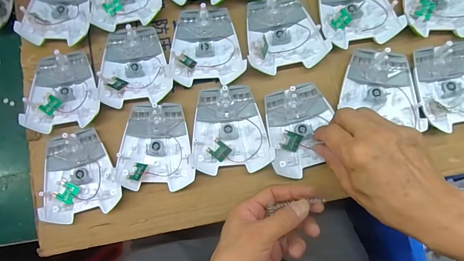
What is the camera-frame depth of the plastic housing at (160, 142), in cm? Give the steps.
Opposite edges: (170, 103), (170, 191)
True span across the line of sight ≈ 11.2 cm
Span in the image = 191 − 103 = 88 px
Focal length ≈ 290 px
Depth = focal length × true span ÷ span in the image = 290 × 11.2 ÷ 88 = 36.9 cm
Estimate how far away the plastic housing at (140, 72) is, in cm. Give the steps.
Opposite edges: (120, 29), (120, 109)
True span across the line of sight ≈ 10.6 cm
Span in the image = 109 − 29 = 80 px
Depth = focal length × true span ÷ span in the image = 290 × 10.6 ÷ 80 = 38.4 cm
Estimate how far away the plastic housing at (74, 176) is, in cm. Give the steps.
Opposite edges: (70, 133), (70, 224)
True span across the line of sight ≈ 11.7 cm
Span in the image = 224 − 133 = 91 px
Depth = focal length × true span ÷ span in the image = 290 × 11.7 ÷ 91 = 37.3 cm
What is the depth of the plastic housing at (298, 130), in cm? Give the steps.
Opposite edges: (299, 84), (299, 179)
True span across the line of sight ≈ 11.8 cm
Span in the image = 179 − 84 = 95 px
Depth = focal length × true span ÷ span in the image = 290 × 11.8 ÷ 95 = 36.0 cm
